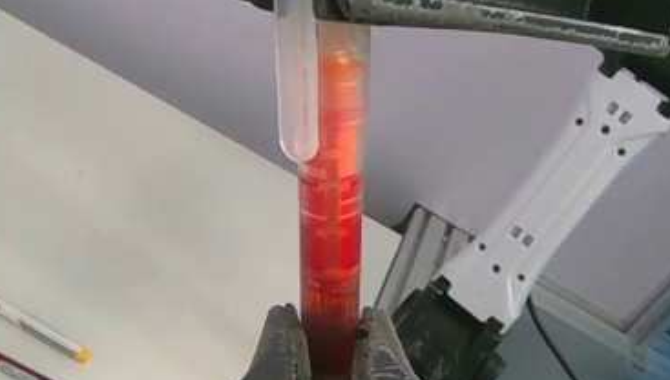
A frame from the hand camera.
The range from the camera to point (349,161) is 11 cm.
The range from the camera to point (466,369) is 55 cm.
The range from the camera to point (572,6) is 14 cm.
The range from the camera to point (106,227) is 70 cm.
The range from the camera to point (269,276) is 73 cm.
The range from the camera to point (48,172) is 72 cm.
